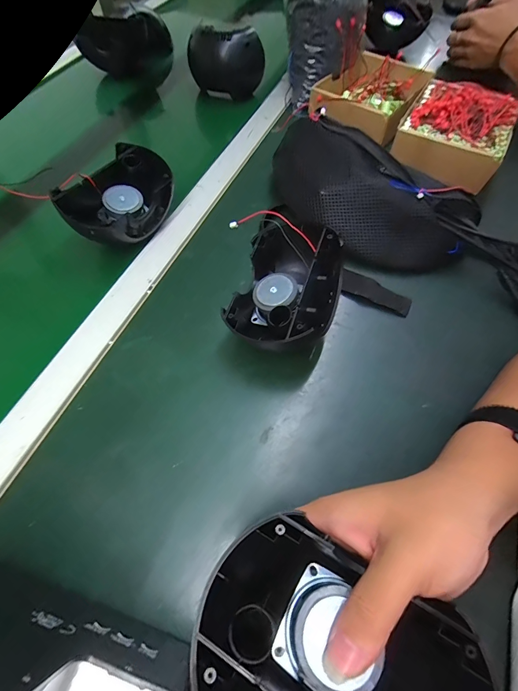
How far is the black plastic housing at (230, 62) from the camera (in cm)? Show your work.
Endpoints: (187, 62), (265, 62)
Real span ≈ 12.6 cm
Span in pixels = 265 - 187 = 78 px
Focal length ≈ 340 px
Distance from the camera = focal length × real span / span in pixels = 340 × 12.6 / 78 = 54.9 cm
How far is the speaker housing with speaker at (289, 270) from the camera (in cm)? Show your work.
Endpoints: (313, 226), (263, 349)
Real span ≈ 13.1 cm
Span in pixels = √((313 - 263)² + (349 - 226)²) = 133 px
Distance from the camera = focal length × real span / span in pixels = 340 × 13.1 / 133 = 33.5 cm
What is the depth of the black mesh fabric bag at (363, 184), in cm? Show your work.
Endpoints: (278, 146), (461, 252)
Real span ≈ 25.5 cm
Span in pixels = √((461 - 278)² + (252 - 146)²) = 211 px
Distance from the camera = focal length × real span / span in pixels = 340 × 25.5 / 211 = 41.1 cm
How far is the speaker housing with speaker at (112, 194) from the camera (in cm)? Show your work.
Endpoints: (74, 230), (167, 163)
Real span ≈ 13.5 cm
Span in pixels = √((167 - 74)² + (230 - 163)²) = 115 px
Distance from the camera = focal length × real span / span in pixels = 340 × 13.5 / 115 = 39.9 cm
